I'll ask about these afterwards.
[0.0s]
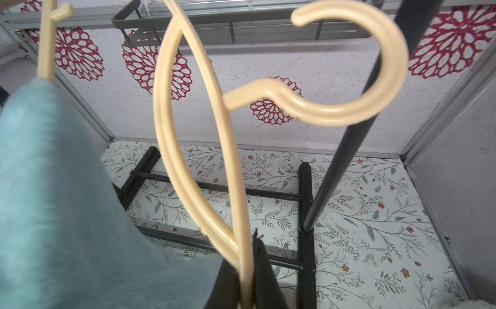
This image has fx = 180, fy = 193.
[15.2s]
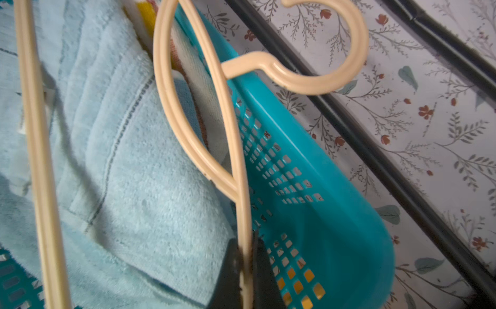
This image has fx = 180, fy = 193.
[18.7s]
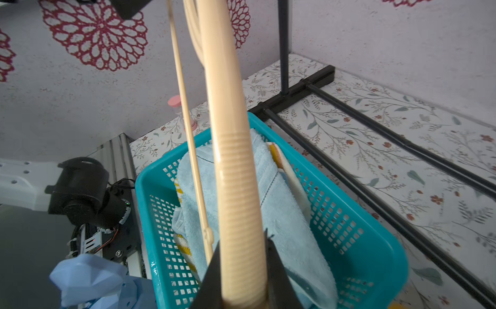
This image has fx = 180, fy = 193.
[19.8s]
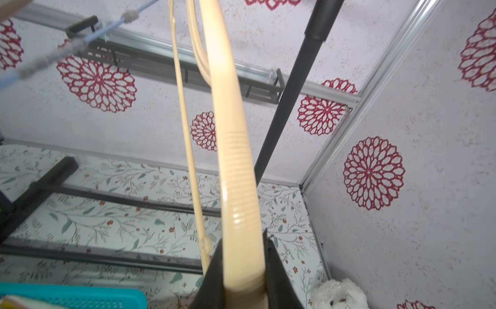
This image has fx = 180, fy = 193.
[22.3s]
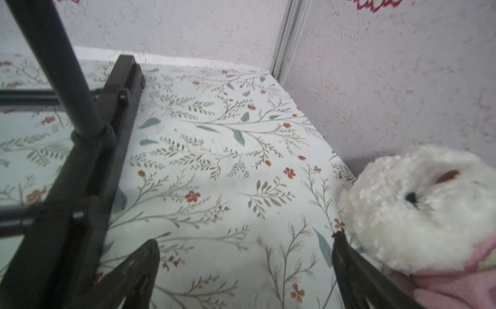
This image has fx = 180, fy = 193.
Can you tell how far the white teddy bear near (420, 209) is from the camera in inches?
5.7
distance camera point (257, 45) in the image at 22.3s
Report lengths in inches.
18.2
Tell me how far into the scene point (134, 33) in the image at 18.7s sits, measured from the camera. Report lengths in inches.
19.3
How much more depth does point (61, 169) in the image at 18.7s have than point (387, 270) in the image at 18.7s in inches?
4.9
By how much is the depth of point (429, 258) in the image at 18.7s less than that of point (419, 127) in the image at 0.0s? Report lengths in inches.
10.5
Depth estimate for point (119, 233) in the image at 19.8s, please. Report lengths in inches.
20.0
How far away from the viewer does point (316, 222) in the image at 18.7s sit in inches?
12.1
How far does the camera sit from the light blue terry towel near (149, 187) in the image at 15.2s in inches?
3.9
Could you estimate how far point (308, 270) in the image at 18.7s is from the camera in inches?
8.2
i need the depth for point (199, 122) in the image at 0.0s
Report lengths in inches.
26.4
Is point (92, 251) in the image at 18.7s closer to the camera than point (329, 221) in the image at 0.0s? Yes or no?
yes
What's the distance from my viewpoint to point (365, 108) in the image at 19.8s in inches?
22.5
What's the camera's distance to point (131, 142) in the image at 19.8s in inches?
26.6
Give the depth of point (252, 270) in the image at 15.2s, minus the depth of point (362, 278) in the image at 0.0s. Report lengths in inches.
-13.0
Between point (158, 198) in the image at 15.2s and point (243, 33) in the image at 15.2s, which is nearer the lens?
point (158, 198) in the image at 15.2s
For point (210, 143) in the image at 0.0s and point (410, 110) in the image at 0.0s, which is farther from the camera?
point (210, 143) in the image at 0.0s
